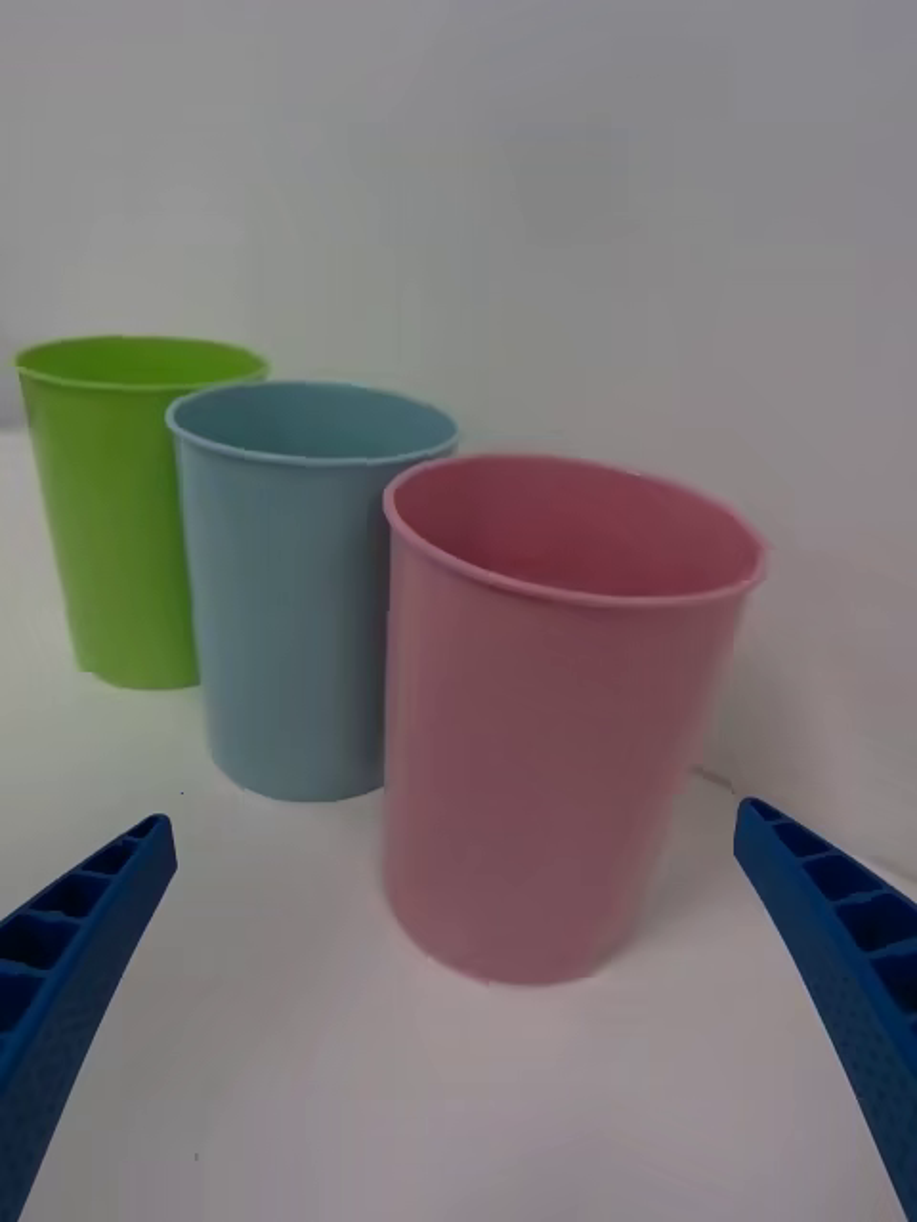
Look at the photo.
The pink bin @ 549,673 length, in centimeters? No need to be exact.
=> Based on the photo, the length of the pink bin @ 549,673 is estimated at 26 cm.
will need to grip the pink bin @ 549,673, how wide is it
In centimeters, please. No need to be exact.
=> The estimated width of the pink bin @ 549,673 is 14 cm.
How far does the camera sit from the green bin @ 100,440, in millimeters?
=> The distance between the lens and the green bin @ 100,440 is 454 mm.
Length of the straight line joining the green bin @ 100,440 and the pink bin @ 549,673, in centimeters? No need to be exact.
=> The direct distance between the green bin @ 100,440 and the pink bin @ 549,673 works out to 33 cm.
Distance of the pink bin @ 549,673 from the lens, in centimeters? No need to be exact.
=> The depth of the pink bin @ 549,673 is 28 cm.
